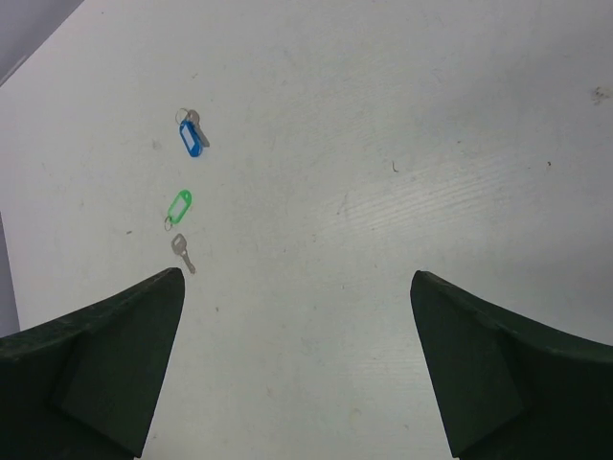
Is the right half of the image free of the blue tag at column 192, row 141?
yes
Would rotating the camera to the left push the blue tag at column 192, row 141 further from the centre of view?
no
